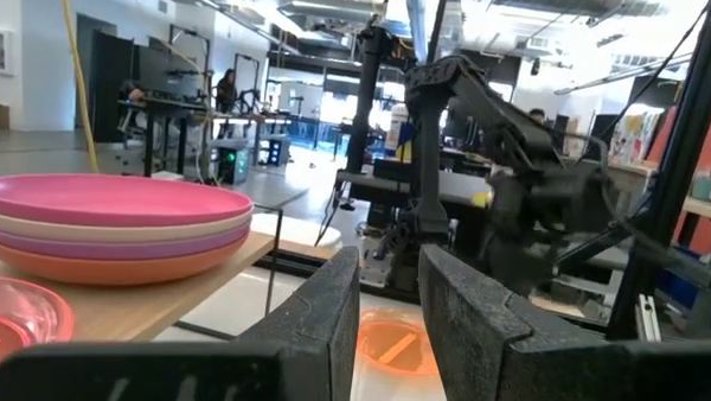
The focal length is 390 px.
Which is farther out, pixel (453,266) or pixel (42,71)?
Pixel (42,71)
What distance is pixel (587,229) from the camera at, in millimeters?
421mm
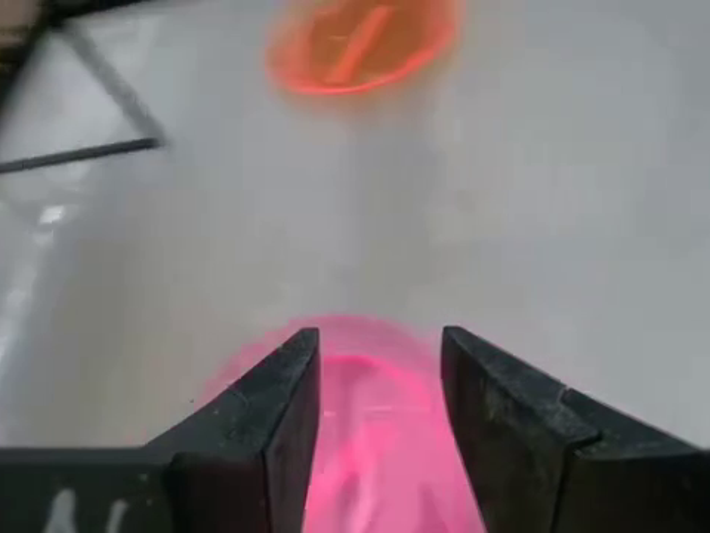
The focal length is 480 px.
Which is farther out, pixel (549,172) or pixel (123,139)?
Pixel (123,139)
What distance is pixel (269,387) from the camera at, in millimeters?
74mm
